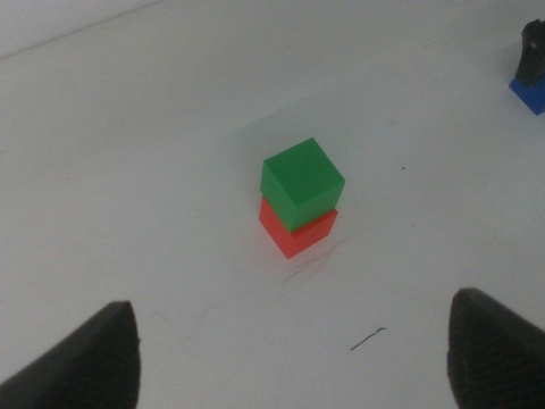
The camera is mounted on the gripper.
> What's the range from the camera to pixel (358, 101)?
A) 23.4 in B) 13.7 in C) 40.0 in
A
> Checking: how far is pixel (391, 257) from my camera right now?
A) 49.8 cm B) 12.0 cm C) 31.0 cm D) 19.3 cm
A
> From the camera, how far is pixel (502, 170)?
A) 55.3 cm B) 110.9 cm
A
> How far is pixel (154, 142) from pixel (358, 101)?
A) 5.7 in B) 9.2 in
B
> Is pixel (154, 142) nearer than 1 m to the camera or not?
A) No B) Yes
B
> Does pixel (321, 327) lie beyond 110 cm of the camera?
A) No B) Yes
A
